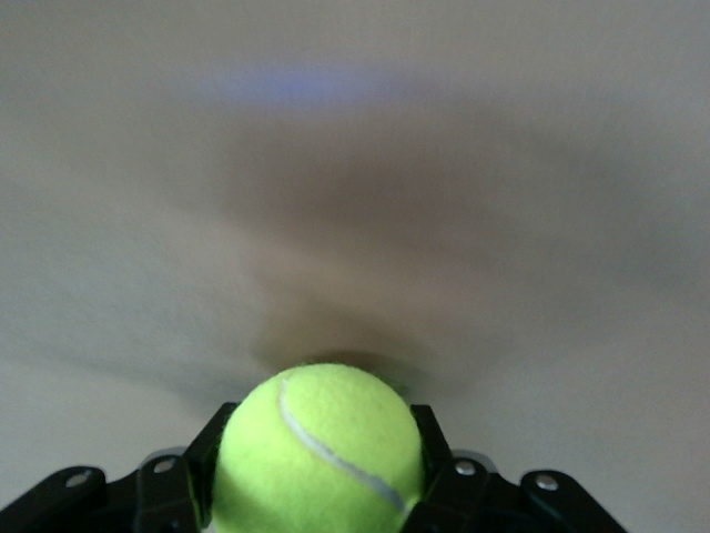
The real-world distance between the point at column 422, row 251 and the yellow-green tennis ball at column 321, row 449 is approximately 6.0 centimeters.
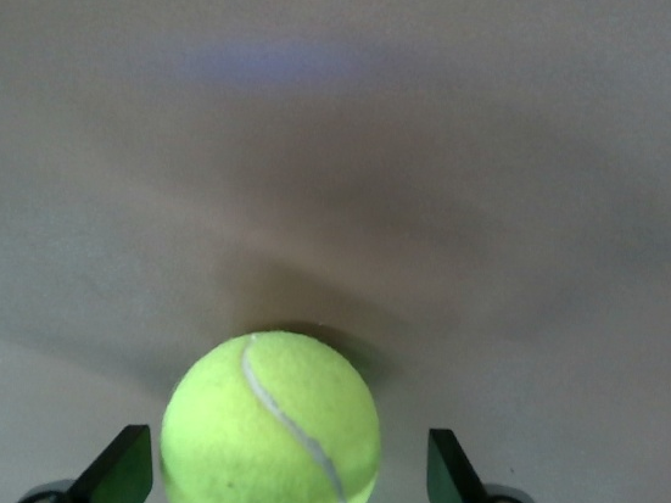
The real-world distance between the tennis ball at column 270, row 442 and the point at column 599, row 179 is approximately 10.9 centimeters.
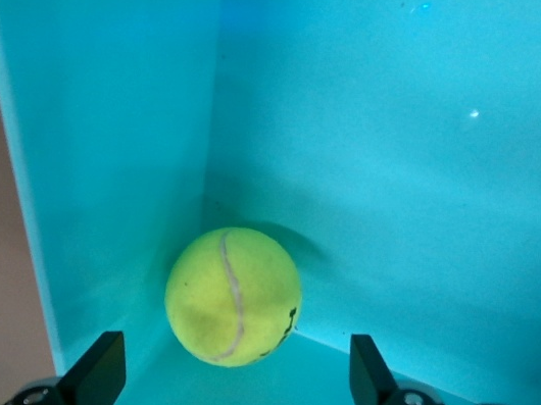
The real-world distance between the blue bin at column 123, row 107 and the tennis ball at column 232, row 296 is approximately 8.5 centimeters.
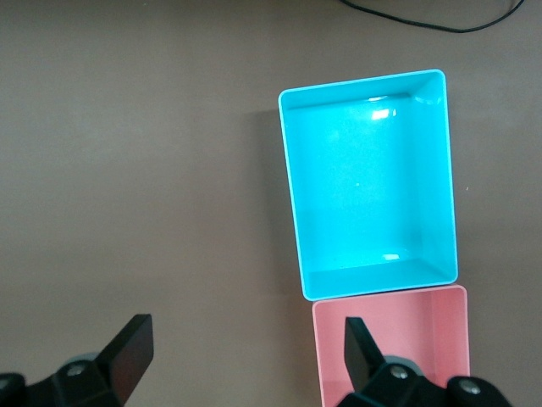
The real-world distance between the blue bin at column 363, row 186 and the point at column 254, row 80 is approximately 26.6 centimeters.
